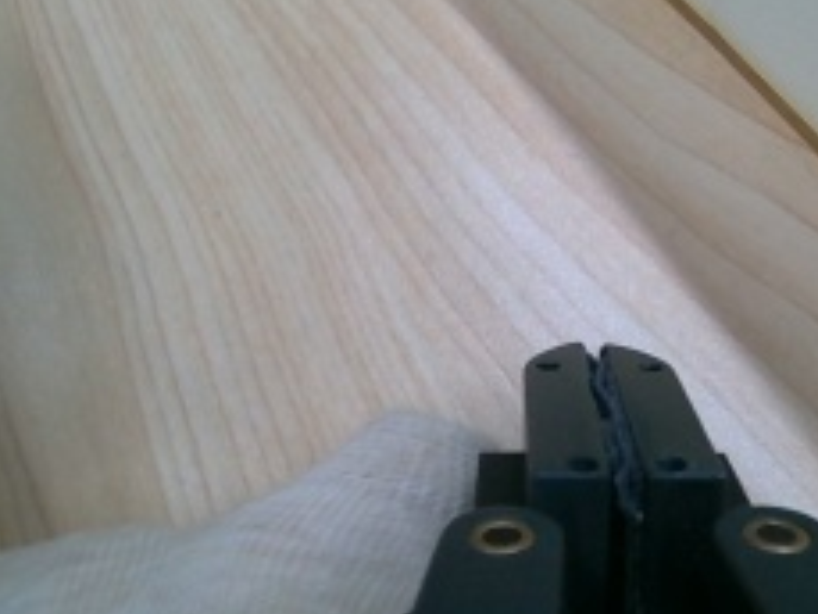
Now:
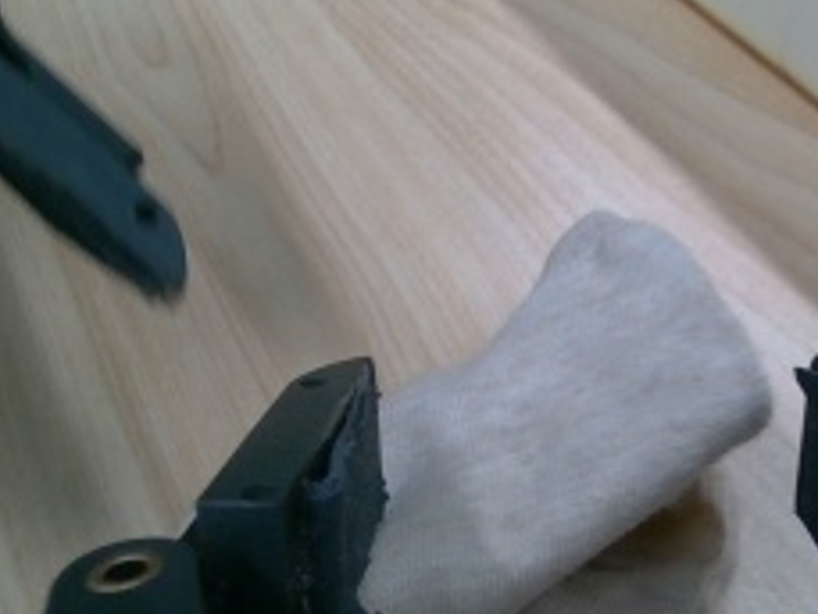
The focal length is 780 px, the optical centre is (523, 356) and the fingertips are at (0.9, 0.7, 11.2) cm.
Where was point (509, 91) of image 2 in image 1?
[371, 14]
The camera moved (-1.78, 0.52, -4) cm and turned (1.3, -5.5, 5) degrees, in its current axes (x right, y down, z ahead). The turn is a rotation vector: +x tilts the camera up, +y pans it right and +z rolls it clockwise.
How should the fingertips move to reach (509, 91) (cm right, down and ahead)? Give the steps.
In image 1: (371, 14)
Lens distortion: small
With the camera's turn undone = (371, 14) rotated by (-1.3, 5.5, -5) degrees = (421, 51)
Parallax in x = 421 - 509 = -88 px
Pixels from centre = 421 - 523 = -102 px
Depth = (focal length · move right - pixels from centre · move ahead) / parallax = (780 · (-1.78) - (-102) · (-4)) / (-88) = (-1388.4 - 408) / (-88) = -1796.4 / (-88) = 20.4 cm
Right of the camera = (x - centre x) · depth / focal length = (509 - 523) · 20.4 / 780 = -0.4 cm
Down from the camera = (y - centre y) · depth / focal length = (91 - 356) · 20.4 / 780 = -6.9 cm
From the fingertips = (right, down, depth) - fingertips = (-0.4, -6.9, 20.4) - (0.9, 0.7, 11.2) = (-1.3, -7.6, 9.2) cm
If I closed now, would that point be between the fingertips? no
